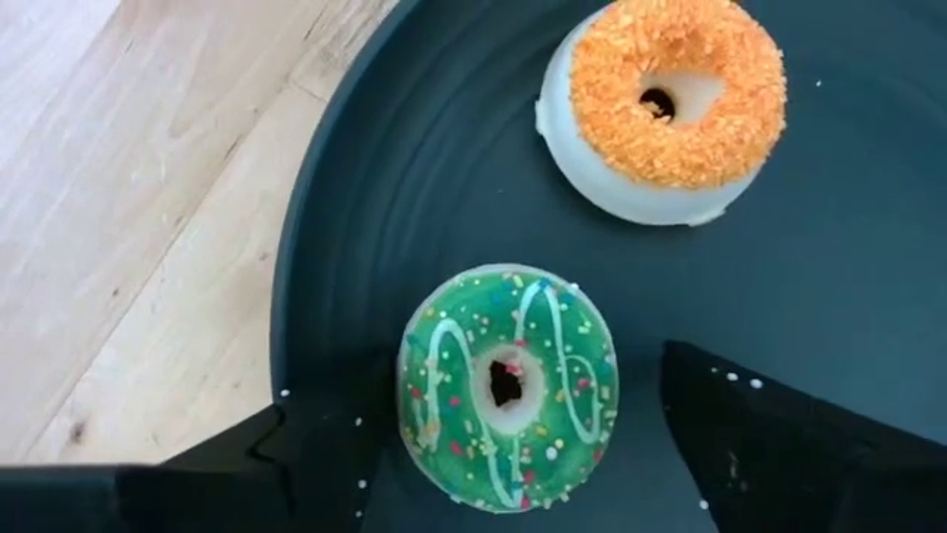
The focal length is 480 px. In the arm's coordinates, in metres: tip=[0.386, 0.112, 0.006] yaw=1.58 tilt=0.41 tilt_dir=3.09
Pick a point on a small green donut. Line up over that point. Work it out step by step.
Small green donut: at (505, 388)
Where the gripper would land: (521, 354)
Gap right in the image ≈ -0.005 m
Gap up in the image ≈ -0.005 m
Image right, in the arm's axes = (cos(yaw), sin(yaw)) = (cos(1.58), sin(1.58)) = (-0.009, 1.000)
Image up, in the arm's axes = (-sin(yaw), cos(yaw)) = (-1.000, -0.009)
Move = gap right × image right + gap up × image up = -0.005 × (-0.009, 1.000) + (-0.005) × (-1.000, -0.009) = (0.005, -0.005) m
Target = tip + move = (0.386, 0.112) + (0.005, -0.005) = (0.391, 0.107) m
Length of the move = √(0.005² + (-0.005)²) = 0.007 m
Already lined up (within 0.02 m)? 0.007 < 0.02, so yes
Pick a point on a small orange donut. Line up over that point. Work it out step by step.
Small orange donut: at (662, 108)
Where the gripper would land: (521, 354)
Gap right in the image ≈ 0.028 m
Gap up in the image ≈ 0.053 m
Image right, in the arm's axes = (cos(yaw), sin(yaw)) = (cos(1.58), sin(1.58)) = (-0.009, 1.000)
Image up, in the arm's axes = (-sin(yaw), cos(yaw)) = (-1.000, -0.009)
Move = gap right × image right + gap up × image up = 0.028 × (-0.009, 1.000) + 0.053 × (-1.000, -0.009) = (-0.053, 0.028) m
Target = tip + move = (0.386, 0.112) + (-0.053, 0.028) = (0.333, 0.140) m
Length of the move = √((-0.053)² + 0.028²) = 0.060 m
Already lined up (within 0.02 m)? 0.060 ≥ 0.02, so no
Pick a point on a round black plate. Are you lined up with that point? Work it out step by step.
Round black plate: at (370, 176)
Where the gripper would land: (521, 354)
Gap right in the image ≈ -0.033 m
Gap up in the image ≈ 0.038 m
Image right, in the arm's axes = (cos(yaw), sin(yaw)) = (cos(1.58), sin(1.58)) = (-0.009, 1.000)
Image up, in the arm's axes = (-sin(yaw), cos(yaw)) = (-1.000, -0.009)
Move = gap right × image right + gap up × image up = -0.033 × (-0.009, 1.000) + 0.038 × (-1.000, -0.009) = (-0.038, -0.033) m
Target = tip + move = (0.386, 0.112) + (-0.038, -0.033) = (0.348, 0.079) m
Length of the move = √((-0.038)² + (-0.033)²) = 0.050 m
Lined up (within 0.02 m)? 0.050 ≥ 0.02, so no
